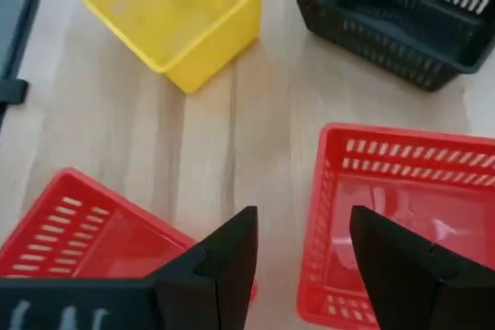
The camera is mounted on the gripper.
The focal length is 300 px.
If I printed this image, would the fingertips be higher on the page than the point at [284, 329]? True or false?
True.
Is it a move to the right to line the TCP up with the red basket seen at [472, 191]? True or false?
True.
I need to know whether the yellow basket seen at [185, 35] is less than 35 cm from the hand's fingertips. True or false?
True.
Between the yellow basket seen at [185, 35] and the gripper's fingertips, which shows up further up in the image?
The yellow basket seen at [185, 35].
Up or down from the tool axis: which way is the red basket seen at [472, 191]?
Down.
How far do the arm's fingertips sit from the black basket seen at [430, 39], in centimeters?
22.6 cm.
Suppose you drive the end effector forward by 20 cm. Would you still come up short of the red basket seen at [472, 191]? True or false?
False.
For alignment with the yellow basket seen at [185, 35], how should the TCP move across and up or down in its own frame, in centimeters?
Left: 9.9 cm and up: 7.5 cm.
